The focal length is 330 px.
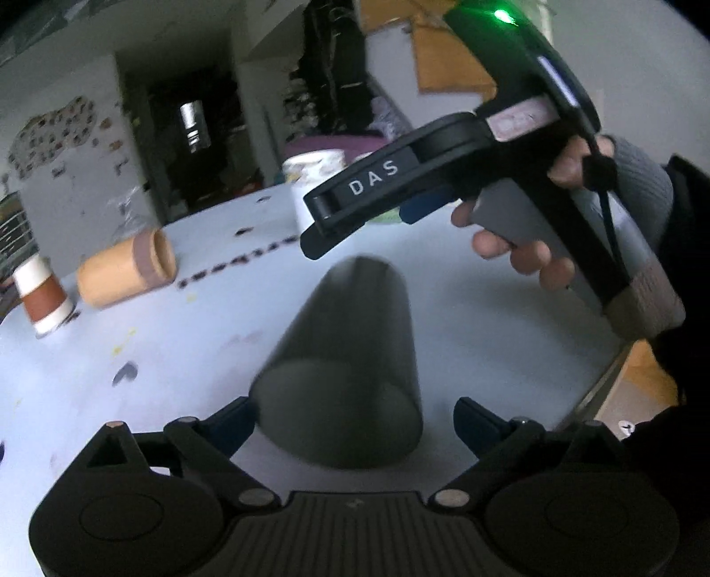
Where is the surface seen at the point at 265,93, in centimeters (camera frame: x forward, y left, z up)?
(206.3, 69.5, 179.3)

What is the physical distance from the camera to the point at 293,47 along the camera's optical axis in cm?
161.4

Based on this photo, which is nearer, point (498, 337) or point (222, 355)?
point (498, 337)

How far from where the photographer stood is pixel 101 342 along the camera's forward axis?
0.882 ft

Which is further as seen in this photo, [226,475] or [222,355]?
[222,355]

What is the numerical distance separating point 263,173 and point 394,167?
2939 millimetres

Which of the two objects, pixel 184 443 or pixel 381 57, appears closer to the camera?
pixel 184 443

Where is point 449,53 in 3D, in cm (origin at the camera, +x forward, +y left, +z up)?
(67.8, -26.9, 76.6)

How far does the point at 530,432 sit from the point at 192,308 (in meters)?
0.299

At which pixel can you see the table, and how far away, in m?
(187, 351), 0.240 m

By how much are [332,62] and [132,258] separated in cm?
109.7

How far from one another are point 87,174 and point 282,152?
1.637 m

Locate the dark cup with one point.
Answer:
(351,369)

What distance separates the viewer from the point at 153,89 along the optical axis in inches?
105.24

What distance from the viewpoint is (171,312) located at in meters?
0.294

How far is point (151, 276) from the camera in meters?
0.312

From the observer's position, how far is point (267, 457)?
160 millimetres

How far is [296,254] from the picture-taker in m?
0.351

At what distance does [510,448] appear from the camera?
7.9 cm
